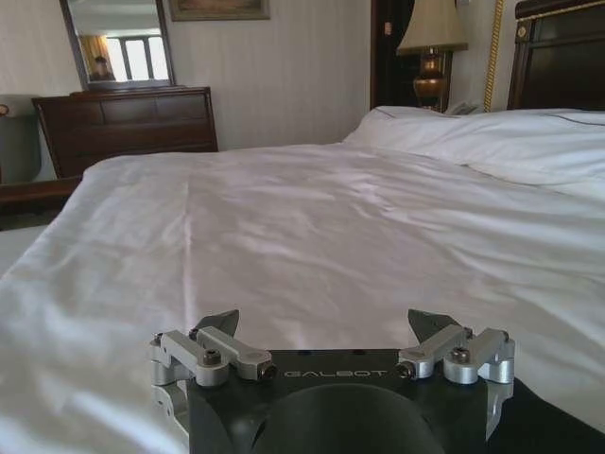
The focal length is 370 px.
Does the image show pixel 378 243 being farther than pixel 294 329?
Yes

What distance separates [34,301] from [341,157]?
965 mm

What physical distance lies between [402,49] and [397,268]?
7.285 ft

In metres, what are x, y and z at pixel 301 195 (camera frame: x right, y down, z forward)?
(-0.007, -0.084, 0.846)

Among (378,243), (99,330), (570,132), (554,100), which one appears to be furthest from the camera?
(554,100)

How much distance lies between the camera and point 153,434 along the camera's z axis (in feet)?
0.904

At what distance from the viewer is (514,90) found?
1991mm

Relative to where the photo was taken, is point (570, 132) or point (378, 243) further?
point (570, 132)

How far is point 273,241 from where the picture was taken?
611 millimetres

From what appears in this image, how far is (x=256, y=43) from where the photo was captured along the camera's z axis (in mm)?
3174

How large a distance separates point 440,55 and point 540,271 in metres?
2.265

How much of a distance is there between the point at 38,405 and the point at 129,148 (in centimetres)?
275.0

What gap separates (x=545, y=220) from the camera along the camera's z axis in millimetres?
635

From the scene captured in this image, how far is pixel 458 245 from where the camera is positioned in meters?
0.590

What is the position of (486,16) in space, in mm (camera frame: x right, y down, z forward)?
(1065, -1265, 2163)

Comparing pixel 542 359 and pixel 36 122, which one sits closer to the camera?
pixel 542 359

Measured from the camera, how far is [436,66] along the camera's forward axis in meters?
2.360

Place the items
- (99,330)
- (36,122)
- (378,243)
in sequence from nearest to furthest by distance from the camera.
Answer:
(99,330) → (378,243) → (36,122)

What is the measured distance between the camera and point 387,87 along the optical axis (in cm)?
350.5

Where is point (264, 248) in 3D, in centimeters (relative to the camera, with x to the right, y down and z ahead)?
(-6.3, 2.5, 59.0)

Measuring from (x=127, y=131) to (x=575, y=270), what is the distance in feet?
9.350

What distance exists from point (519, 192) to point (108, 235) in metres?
0.819

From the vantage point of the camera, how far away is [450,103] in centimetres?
257.6
